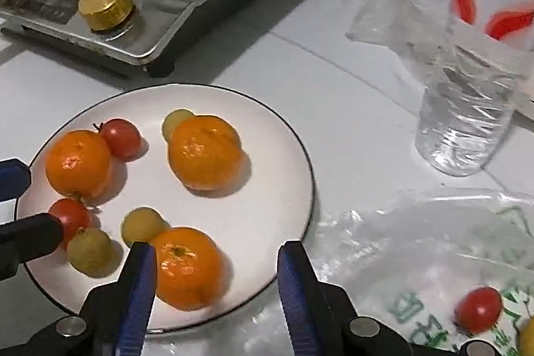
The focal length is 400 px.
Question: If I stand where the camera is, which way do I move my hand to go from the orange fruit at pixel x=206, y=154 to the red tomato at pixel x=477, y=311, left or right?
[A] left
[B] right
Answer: B

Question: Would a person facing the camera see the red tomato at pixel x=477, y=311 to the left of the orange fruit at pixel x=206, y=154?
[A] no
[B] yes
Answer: B

